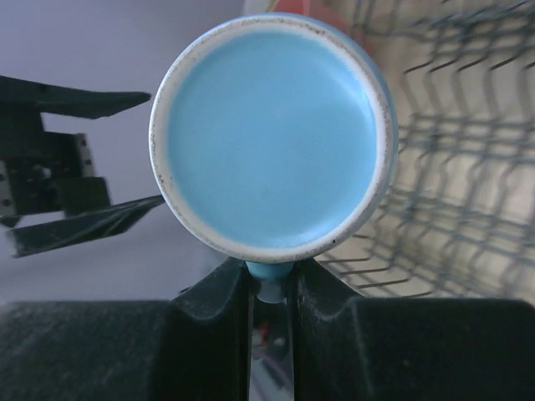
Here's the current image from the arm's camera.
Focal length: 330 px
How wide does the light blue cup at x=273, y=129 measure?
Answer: around 5.8 centimeters
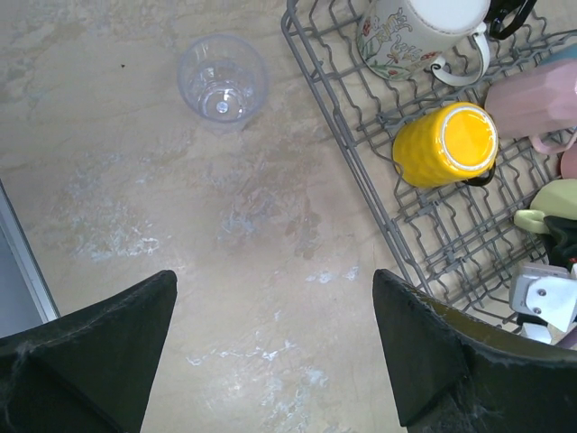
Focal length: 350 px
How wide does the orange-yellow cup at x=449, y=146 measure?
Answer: around 11.4 centimeters
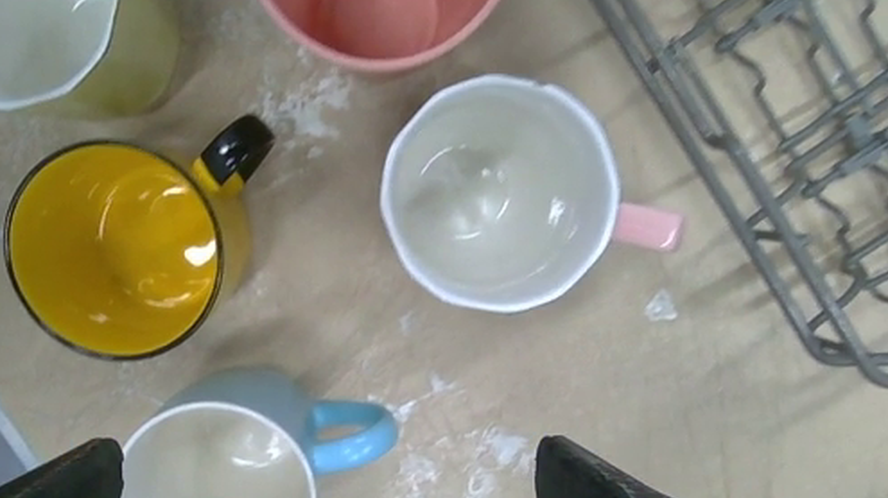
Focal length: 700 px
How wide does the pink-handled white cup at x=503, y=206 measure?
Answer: around 8.2 centimeters
